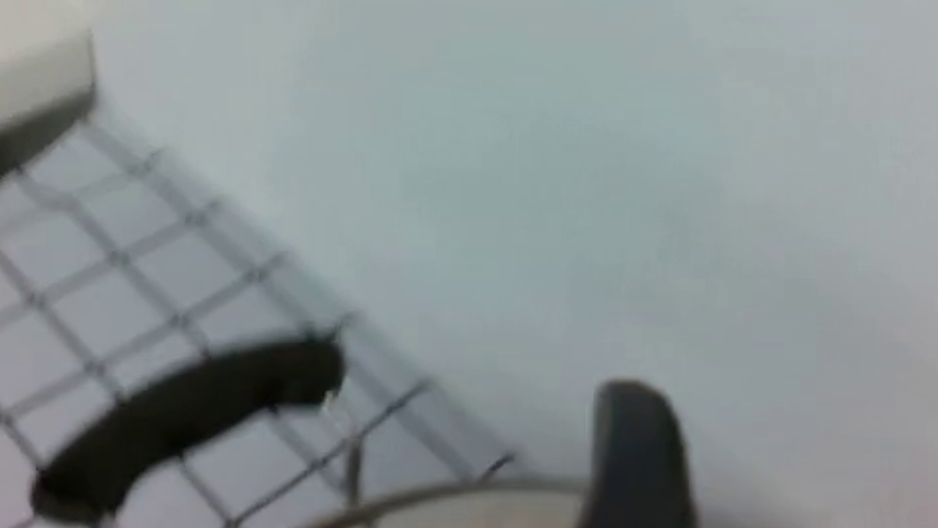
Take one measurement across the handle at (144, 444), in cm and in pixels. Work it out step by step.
Actual span ≈ 7.8 cm
Edges: (32, 507), (330, 341)
Apparent span = √((330 - 32)² + (507 - 341)²) = 341 px
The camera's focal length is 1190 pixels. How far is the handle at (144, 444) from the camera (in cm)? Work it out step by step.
Distance = focal length × actual span / apparent span = 1190 × 7.8 / 341 = 27.2 cm
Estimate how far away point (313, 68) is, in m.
0.49
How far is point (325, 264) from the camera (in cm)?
54.2
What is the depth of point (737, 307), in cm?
36.9
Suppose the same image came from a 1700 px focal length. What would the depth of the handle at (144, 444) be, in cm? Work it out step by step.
Distance = focal length × actual span / apparent span = 1700 × 7.8 / 341 = 38.9 cm
